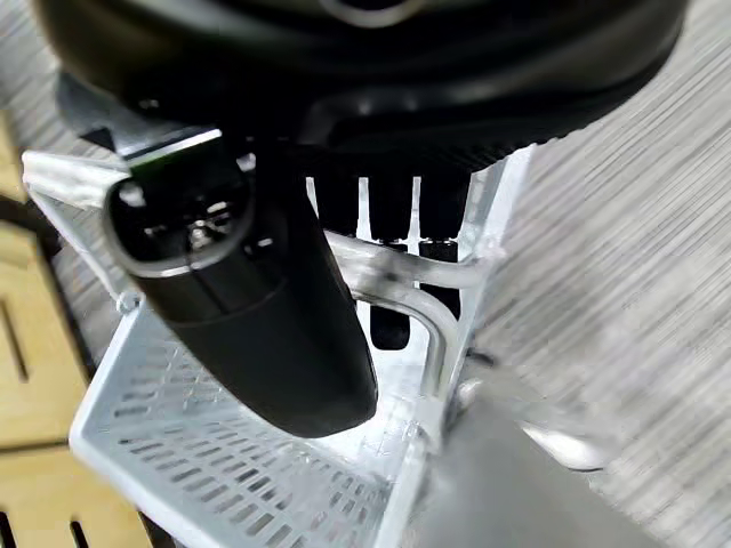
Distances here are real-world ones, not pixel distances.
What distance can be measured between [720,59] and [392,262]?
0.989 m

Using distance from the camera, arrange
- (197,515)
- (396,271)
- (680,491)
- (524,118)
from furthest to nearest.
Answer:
1. (680,491)
2. (197,515)
3. (396,271)
4. (524,118)

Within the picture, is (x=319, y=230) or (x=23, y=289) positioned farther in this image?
(x=23, y=289)

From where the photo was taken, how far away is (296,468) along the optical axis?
332 millimetres

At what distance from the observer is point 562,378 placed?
0.589m

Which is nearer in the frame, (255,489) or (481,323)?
(255,489)

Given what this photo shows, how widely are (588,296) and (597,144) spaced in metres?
0.312

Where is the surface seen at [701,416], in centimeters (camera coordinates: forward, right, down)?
(52.6, 52.0, 20.2)

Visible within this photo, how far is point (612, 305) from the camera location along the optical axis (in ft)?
1.968

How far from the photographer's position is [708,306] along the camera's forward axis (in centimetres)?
56.1

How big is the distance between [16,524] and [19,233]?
2.376ft

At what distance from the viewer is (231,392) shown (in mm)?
79

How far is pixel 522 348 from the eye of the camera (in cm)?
61.8

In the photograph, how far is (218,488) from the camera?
275mm

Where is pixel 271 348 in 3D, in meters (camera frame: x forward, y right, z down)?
(0.068, -0.019, 0.013)

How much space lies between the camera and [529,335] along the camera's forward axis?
0.621 m

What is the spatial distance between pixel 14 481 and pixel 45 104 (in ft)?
4.482

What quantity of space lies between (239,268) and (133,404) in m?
0.306

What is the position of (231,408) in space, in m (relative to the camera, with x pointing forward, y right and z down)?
(0.354, -0.137, 0.126)

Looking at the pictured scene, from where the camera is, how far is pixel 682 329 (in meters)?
0.563

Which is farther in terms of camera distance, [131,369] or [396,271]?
[131,369]

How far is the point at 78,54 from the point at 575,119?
7.8cm

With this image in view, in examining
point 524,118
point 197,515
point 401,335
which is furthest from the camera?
point 197,515
